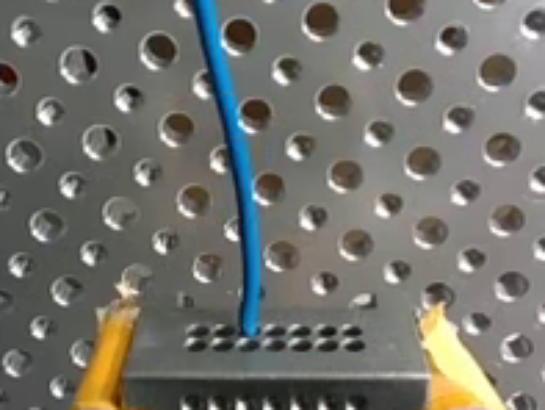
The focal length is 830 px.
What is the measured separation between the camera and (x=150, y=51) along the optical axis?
0.684ft

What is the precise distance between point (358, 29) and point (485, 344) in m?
0.097

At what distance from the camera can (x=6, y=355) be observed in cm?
23.7

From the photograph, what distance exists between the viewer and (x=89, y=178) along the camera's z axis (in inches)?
8.51

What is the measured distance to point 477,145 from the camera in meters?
0.214

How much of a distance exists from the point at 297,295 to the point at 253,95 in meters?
0.058

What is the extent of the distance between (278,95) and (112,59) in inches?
1.64

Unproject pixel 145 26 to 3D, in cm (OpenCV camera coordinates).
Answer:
(-3.1, -4.3, 20.1)

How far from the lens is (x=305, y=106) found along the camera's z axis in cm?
20.9

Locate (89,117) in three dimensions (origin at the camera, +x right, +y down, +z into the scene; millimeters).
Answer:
(-46, -22, 210)

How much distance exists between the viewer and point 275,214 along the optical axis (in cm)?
22.1

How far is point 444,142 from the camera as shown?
0.700ft

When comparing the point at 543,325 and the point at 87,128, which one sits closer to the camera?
the point at 87,128

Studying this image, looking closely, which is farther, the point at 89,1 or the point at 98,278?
the point at 98,278

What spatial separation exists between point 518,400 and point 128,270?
0.122m

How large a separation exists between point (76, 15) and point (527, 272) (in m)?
0.136

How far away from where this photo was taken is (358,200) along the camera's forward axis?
0.219 metres

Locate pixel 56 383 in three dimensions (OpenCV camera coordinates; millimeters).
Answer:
(-64, 53, 244)

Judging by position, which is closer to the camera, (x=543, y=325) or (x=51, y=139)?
(x=51, y=139)

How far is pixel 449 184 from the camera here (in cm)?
21.8
